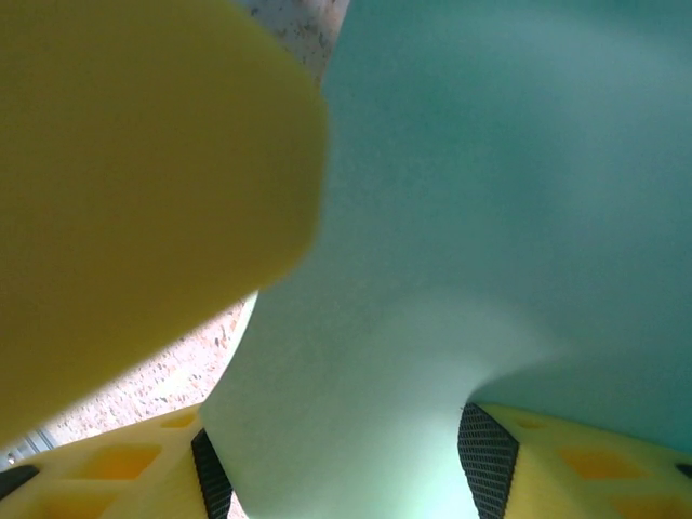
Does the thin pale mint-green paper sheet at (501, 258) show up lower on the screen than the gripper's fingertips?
No
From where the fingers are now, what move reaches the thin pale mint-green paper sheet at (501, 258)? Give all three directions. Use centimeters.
Right 2.7 centimeters, up 3.9 centimeters, forward 0.2 centimeters
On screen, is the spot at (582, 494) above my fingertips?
No
